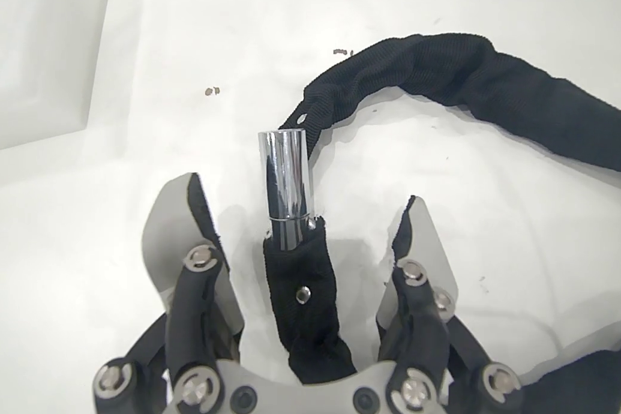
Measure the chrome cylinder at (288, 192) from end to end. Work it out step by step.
Actual size ≈ 4.5 cm
Endpoints: (281, 129), (294, 247)
Size in pixels = √((294 - 281)² + (247 - 129)²) = 119 px
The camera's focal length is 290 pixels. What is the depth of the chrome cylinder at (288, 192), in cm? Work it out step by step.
Depth = focal length · actual size / size in pixels = 290 · 4.5 / 119 = 11.0 cm
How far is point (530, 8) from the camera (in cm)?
15.5
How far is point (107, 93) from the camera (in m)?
0.186
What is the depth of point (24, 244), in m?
0.166
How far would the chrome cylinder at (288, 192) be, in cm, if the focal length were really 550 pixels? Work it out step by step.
Depth = focal length · actual size / size in pixels = 550 · 4.5 / 119 = 20.8 cm
